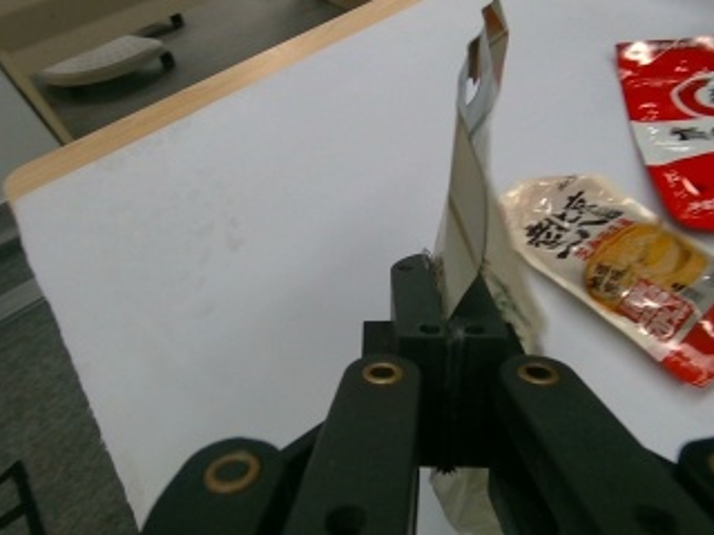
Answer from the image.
From the camera's point of view, is the spot at 610,105 more than 50 cm away? Return a boolean.
false
Between the spot at 206,121 and the spot at 43,266, how far is it, in cm?
18.2
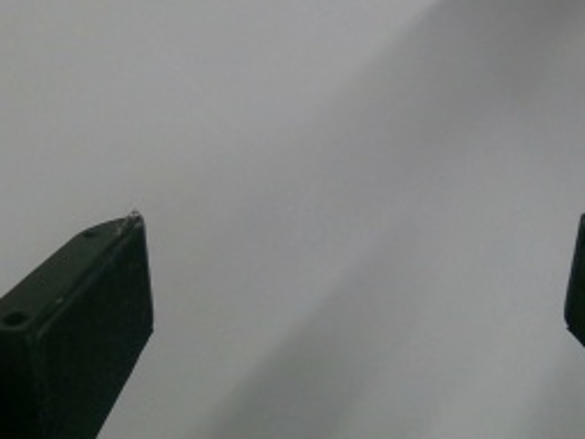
From the camera's point of view, is the spot at 47,317 more than 14 cm away? Return a boolean.
false
Between the spot at 562,421 and the spot at 47,317, how far is it, in cm?
13.7
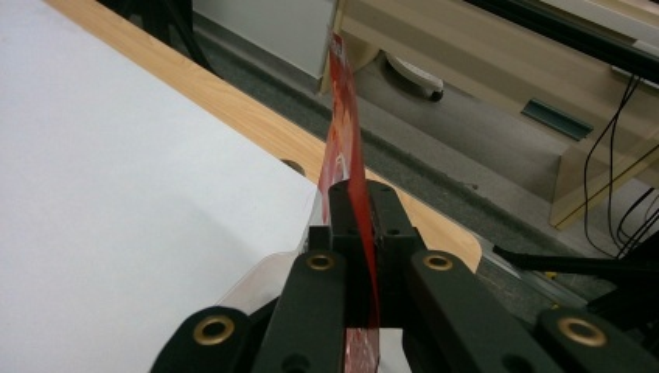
From the camera's point of view, is the spot at 261,177 more than 24 cm away? Return a boolean.
true
Between the spot at 653,223 and the spot at 131,67, how far is it, in cm?
160.3
